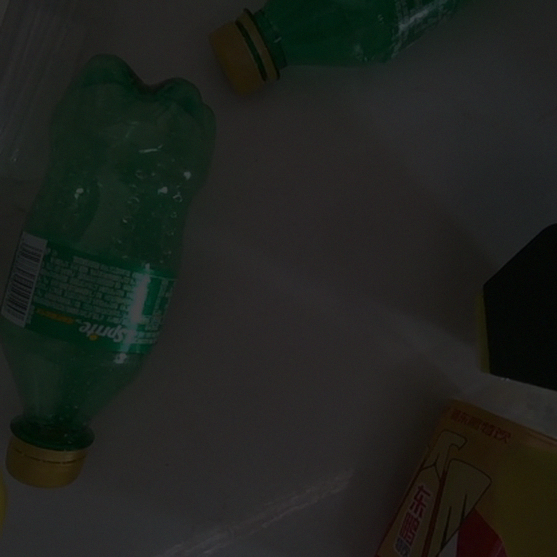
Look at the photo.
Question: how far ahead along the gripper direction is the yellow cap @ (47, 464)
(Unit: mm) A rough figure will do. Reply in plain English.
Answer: Depth-wise, along the approach, the yellow cap @ (47, 464) lies in front of the fingers by 76 mm.

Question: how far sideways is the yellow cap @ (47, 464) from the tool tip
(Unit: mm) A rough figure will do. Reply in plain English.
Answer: With respect to the gripper tips, the lateral displacement of the yellow cap @ (47, 464) is 73 mm to the left.

